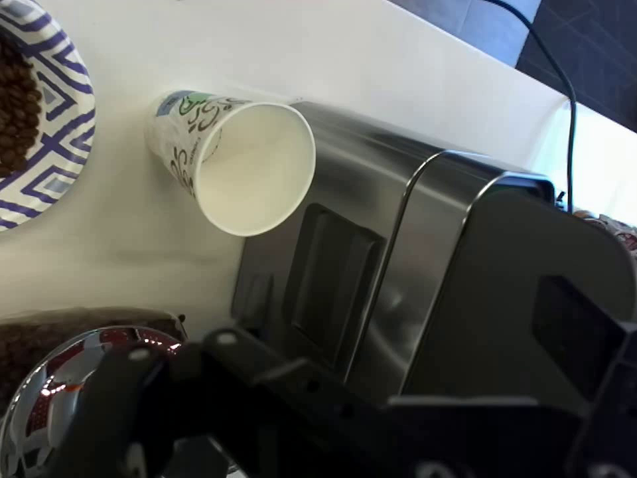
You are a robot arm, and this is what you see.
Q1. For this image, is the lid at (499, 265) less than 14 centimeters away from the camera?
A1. No.

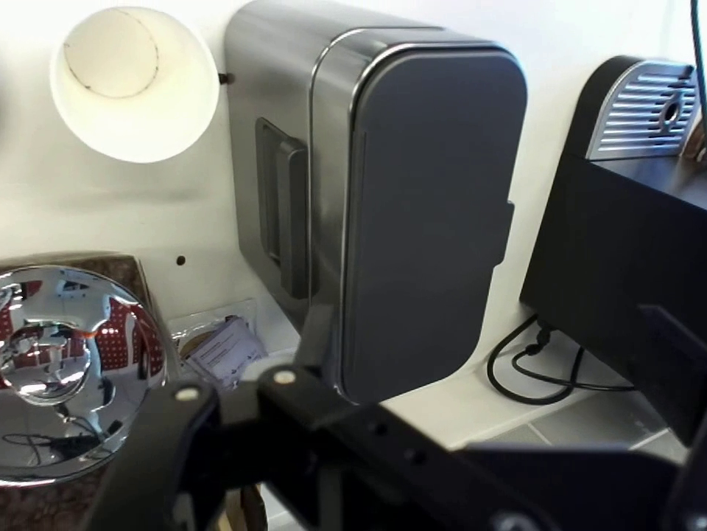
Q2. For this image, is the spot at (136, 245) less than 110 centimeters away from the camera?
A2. Yes.

